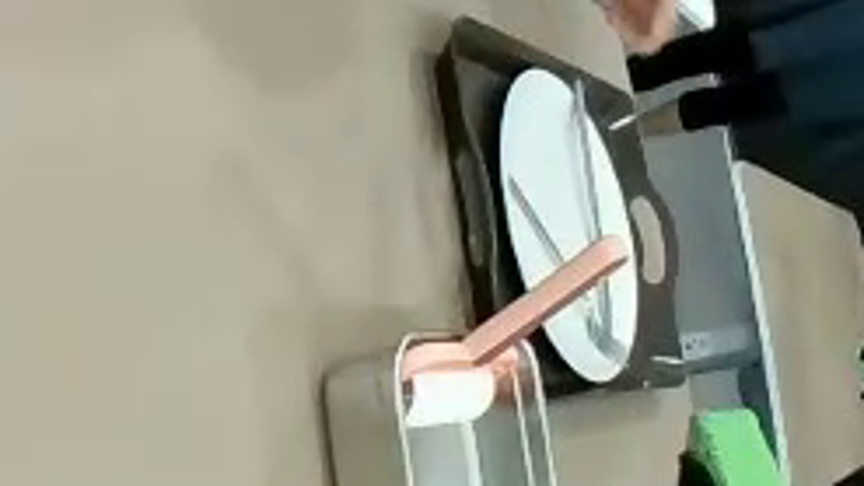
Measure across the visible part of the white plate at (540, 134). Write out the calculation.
Actual size ≈ 25.4 cm
Opposite edges: (534, 70), (601, 381)
Size in the image = √((601 - 534)² + (381 - 70)²) = 318 px
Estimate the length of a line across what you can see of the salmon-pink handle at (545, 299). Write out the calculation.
Actual size ≈ 10.9 cm
Opposite edges: (468, 357), (625, 241)
Size in the image = √((625 - 468)² + (357 - 241)²) = 195 px
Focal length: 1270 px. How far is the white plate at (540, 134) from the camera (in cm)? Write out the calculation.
Distance = focal length · actual size / size in the image = 1270 · 25.4 / 318 = 101.4 cm
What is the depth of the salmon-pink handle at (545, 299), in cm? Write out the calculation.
Distance = focal length · actual size / size in the image = 1270 · 10.9 / 195 = 71.0 cm
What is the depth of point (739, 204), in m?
2.121
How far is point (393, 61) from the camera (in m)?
0.858
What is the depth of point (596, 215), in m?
1.067
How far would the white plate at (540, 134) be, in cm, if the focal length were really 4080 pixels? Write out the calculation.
Distance = focal length · actual size / size in the image = 4080 · 25.4 / 318 = 325.9 cm
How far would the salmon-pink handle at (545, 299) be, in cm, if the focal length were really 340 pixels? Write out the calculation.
Distance = focal length · actual size / size in the image = 340 · 10.9 / 195 = 19.0 cm
